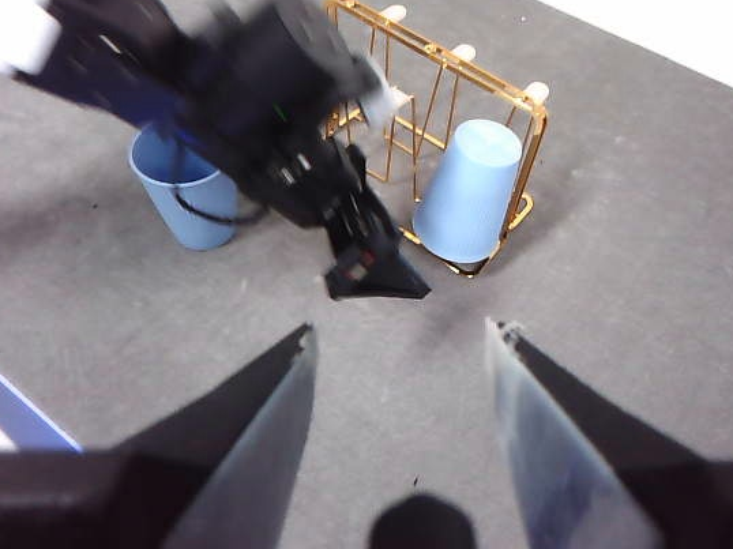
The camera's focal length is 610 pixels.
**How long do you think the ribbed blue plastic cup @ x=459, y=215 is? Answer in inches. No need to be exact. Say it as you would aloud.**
five inches

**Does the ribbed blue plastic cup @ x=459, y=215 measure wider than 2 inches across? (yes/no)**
yes

